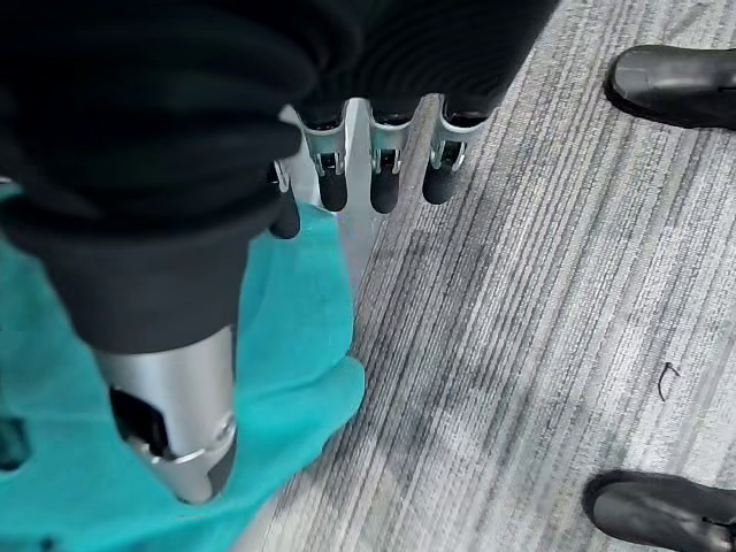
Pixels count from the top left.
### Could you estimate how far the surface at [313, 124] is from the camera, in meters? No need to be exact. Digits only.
0.13

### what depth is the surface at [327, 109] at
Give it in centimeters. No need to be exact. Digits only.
11

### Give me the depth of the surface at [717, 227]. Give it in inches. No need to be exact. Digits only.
13

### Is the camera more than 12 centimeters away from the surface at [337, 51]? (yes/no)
no

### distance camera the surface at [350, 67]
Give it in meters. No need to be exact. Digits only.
0.07

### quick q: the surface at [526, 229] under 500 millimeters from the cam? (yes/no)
yes

